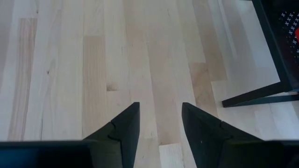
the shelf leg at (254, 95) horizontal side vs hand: Right.
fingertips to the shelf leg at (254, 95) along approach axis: 14 cm.
